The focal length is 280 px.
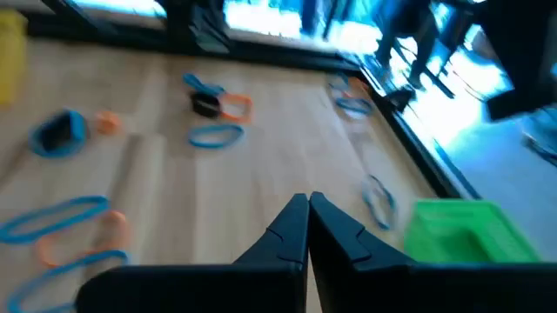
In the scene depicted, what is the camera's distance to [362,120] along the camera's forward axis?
0.49 m

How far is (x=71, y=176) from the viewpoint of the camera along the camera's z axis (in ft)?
0.95

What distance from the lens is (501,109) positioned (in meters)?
0.21

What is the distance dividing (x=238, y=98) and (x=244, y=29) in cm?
25.9

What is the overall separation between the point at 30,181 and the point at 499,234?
0.49 metres

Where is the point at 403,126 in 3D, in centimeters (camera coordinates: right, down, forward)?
(20.0, -5.0, 47.3)

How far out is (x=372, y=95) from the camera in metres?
0.55

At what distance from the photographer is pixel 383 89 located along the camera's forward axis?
0.56m

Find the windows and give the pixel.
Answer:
[287, 20]

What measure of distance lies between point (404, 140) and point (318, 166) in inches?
6.93

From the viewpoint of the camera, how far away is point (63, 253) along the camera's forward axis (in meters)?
0.23

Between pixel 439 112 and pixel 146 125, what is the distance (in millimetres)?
2627

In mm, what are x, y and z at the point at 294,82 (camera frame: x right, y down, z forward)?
(20, -141, 536)

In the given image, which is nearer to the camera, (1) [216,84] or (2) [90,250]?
(2) [90,250]

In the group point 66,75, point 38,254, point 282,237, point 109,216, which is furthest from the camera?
point 66,75

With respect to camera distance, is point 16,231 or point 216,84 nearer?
point 16,231

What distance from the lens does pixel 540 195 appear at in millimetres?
1900

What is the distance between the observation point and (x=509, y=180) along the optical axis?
6.384 feet
